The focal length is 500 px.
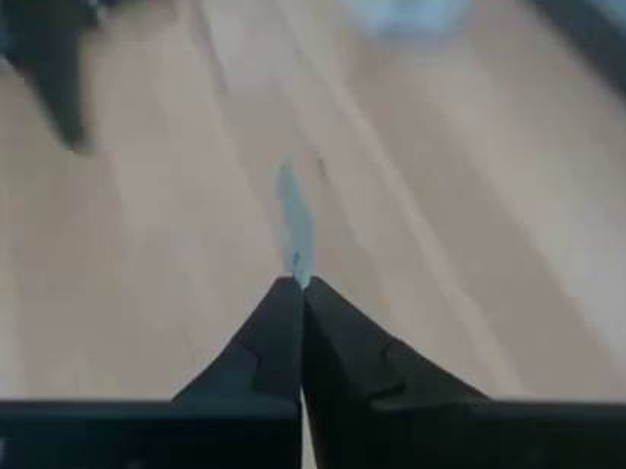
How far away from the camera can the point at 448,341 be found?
0.288 m

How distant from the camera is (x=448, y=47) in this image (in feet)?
1.240

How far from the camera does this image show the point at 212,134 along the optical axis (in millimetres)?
370

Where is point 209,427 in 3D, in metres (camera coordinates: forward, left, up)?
(0.033, 0.007, -0.013)

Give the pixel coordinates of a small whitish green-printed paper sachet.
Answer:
(291, 233)

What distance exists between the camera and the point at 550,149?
333 millimetres

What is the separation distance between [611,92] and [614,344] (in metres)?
0.170

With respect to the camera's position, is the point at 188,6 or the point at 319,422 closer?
the point at 319,422

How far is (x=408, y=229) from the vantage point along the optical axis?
0.320m

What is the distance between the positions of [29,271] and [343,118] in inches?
10.15

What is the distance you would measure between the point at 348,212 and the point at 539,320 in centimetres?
12.6

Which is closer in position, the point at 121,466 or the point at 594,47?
the point at 121,466

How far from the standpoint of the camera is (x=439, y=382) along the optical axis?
0.066m

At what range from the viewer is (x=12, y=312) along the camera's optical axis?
324 millimetres

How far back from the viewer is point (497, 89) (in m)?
0.357

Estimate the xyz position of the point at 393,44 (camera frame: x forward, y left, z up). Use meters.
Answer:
(0.383, -0.060, 0.145)

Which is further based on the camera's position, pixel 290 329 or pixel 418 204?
pixel 418 204

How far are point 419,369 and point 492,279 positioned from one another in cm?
24.8
